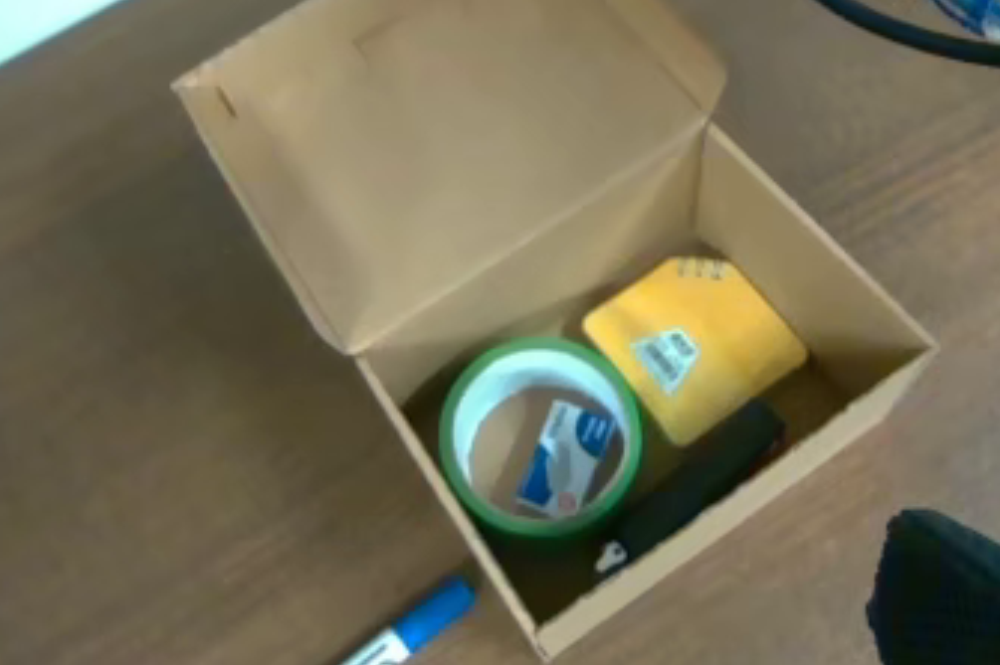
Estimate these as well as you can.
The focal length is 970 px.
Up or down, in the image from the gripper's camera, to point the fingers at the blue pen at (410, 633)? down
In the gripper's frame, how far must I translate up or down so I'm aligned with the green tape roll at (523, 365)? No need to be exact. down: 19 cm
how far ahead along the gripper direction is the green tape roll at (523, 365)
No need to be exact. 31 cm
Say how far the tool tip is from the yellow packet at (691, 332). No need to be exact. 40 cm
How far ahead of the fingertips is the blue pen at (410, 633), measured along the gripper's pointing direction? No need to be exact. 24 cm
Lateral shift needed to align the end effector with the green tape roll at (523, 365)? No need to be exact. right: 5 cm
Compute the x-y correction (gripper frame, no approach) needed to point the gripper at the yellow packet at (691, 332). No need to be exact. right: 13 cm, down: 19 cm
